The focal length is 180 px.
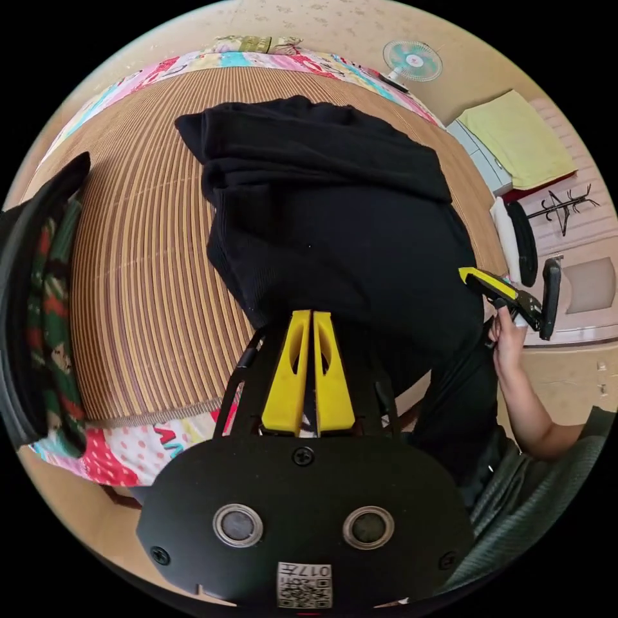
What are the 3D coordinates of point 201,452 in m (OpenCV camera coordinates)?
(-0.036, 0.045, 0.042)

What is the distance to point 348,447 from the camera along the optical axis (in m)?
0.048

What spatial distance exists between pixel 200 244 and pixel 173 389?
0.515 feet

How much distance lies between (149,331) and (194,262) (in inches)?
3.45

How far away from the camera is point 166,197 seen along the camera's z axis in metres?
0.153

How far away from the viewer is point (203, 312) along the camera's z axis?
165 mm

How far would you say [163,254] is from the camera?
0.153m

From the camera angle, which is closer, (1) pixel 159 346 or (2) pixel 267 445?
(2) pixel 267 445

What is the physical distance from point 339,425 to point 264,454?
0.096 feet

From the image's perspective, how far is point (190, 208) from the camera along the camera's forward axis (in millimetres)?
165

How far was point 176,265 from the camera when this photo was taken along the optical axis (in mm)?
159

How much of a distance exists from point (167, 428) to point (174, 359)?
0.282 ft

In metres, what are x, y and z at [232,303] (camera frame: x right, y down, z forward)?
(-0.082, -0.012, 0.176)

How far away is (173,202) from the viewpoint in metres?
0.156

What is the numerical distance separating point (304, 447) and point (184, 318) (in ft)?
0.568

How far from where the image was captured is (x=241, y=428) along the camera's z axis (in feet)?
0.186

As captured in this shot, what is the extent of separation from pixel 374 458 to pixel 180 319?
0.637ft

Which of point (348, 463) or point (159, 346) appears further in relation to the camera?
point (159, 346)

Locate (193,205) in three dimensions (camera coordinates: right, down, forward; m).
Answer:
(-0.141, -0.131, 0.166)

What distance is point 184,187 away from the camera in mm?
162

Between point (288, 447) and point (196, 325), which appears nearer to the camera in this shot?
point (288, 447)
